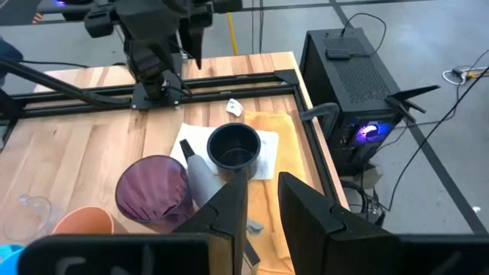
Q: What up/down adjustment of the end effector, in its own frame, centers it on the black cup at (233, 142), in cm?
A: You'd move 14.0 centimetres down.
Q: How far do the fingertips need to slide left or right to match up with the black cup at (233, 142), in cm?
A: 3.0 centimetres to the left, approximately.
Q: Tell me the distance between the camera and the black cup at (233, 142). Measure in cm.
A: Maybe 53.8 centimetres.
